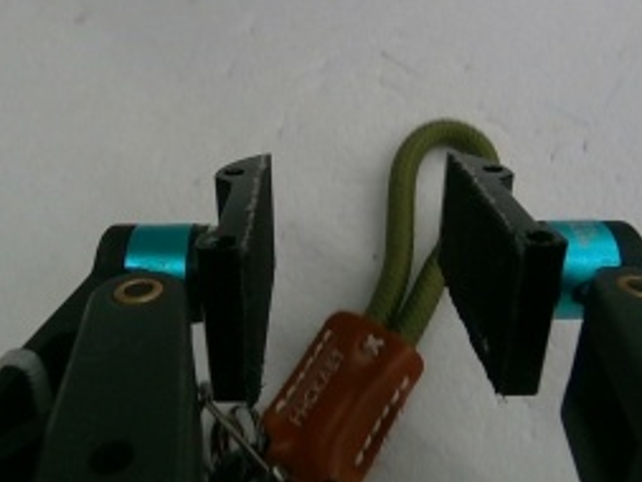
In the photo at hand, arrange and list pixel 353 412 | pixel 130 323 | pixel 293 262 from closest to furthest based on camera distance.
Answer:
pixel 130 323 < pixel 353 412 < pixel 293 262

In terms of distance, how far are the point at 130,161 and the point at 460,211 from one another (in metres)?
0.094

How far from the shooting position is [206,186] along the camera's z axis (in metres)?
0.149

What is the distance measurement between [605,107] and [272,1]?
10.9cm

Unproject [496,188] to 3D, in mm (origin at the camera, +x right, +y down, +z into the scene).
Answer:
(30, -9, 95)

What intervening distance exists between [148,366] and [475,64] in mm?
144

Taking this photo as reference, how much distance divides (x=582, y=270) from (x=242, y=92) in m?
0.113

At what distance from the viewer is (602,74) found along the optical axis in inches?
6.59

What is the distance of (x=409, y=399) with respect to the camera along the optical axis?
4.96 inches

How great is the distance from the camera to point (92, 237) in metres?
0.143

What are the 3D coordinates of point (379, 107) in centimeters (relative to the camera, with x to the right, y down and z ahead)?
(1.7, -3.9, 16.1)

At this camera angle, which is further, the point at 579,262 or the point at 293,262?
the point at 293,262

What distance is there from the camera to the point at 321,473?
10.6 cm

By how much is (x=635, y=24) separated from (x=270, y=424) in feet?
0.552

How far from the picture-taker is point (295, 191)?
149 mm

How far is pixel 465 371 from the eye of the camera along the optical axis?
0.422 ft

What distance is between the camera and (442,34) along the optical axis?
6.85 inches

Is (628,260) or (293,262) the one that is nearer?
(628,260)

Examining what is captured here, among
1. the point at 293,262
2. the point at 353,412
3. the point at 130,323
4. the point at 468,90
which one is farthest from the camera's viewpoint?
the point at 468,90

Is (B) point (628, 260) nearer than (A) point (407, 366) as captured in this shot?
Yes

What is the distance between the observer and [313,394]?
113 mm

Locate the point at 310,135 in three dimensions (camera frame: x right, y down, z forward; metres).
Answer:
(-0.003, -0.030, 0.157)

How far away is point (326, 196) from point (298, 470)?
7.0 centimetres
